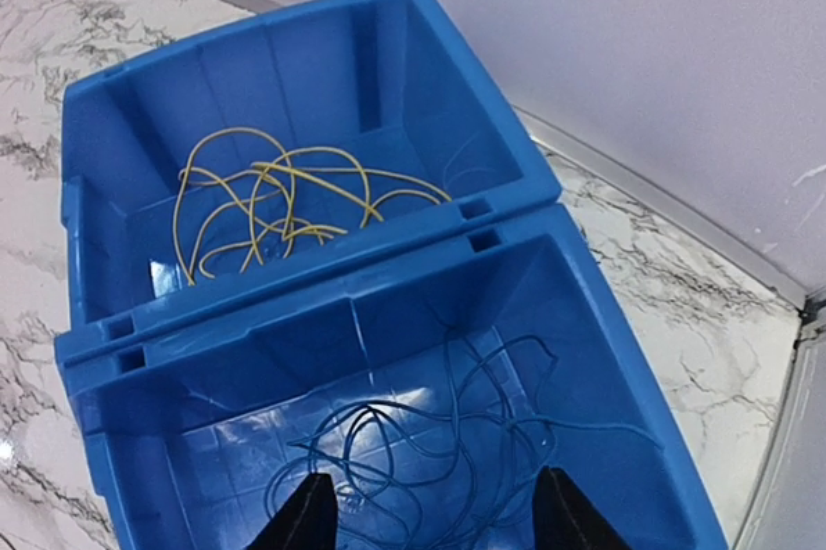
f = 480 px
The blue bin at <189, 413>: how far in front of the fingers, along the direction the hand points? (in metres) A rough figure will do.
0.09
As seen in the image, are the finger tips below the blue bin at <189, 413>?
yes
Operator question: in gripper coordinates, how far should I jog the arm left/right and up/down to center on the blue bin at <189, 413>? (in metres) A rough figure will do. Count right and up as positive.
(-0.12, -0.07)
